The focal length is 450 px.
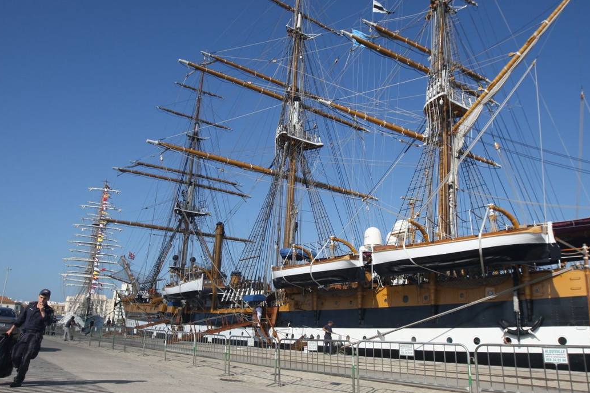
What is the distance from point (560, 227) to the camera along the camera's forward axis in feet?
49.2

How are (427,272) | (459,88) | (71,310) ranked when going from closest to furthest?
(427,272) < (459,88) < (71,310)

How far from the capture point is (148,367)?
1231 cm

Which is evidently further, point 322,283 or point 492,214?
point 322,283

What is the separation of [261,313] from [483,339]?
13.6 meters

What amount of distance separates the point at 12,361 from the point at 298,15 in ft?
113

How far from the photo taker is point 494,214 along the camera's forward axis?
16.4 m

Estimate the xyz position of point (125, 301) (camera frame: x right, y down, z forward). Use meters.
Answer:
(-17.63, 10.97, 46.50)

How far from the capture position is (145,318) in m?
38.8

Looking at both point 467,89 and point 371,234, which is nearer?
point 371,234

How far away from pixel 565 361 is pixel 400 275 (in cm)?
1039

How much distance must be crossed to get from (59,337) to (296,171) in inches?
786

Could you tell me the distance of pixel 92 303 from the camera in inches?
2251

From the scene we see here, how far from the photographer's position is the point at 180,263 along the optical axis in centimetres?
4316

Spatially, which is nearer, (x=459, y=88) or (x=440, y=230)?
(x=440, y=230)

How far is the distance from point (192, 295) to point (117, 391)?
1014 inches

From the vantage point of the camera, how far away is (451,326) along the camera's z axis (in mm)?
14902

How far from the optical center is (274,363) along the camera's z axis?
1047cm

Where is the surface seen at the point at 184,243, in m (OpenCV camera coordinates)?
(-10.90, 4.65, 44.07)

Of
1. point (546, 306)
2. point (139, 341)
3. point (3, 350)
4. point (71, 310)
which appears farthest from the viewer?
point (71, 310)

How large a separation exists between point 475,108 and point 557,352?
48.6 feet

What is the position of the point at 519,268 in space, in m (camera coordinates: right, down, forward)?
(6.93, 2.25, 13.53)

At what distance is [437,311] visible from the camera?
1568 cm
